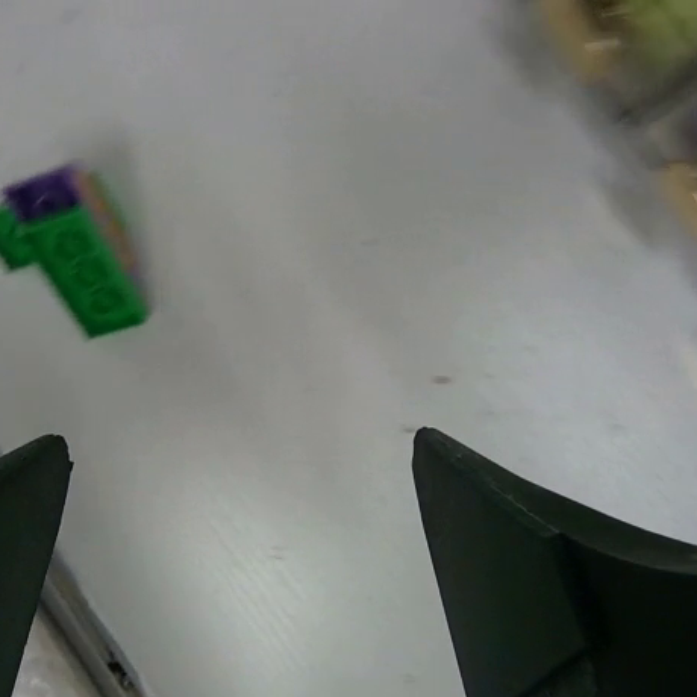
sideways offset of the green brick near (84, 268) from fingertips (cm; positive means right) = -7.3
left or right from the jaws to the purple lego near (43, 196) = left
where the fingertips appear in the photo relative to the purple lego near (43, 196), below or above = below
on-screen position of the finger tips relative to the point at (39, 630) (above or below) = above
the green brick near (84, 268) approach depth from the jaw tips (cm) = 12.5
